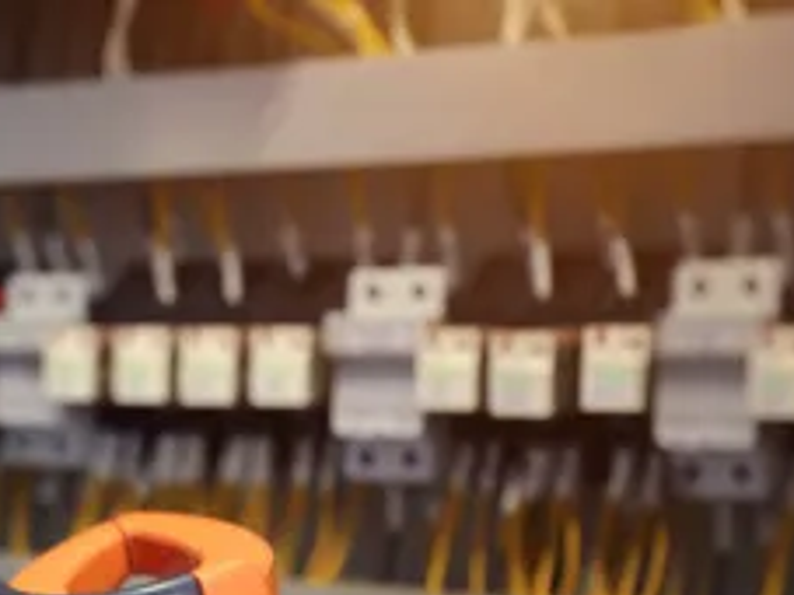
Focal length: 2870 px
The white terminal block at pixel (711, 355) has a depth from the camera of 97.3 cm.
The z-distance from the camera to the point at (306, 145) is 100.5 cm.
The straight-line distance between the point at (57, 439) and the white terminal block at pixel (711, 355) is 27.5 cm.
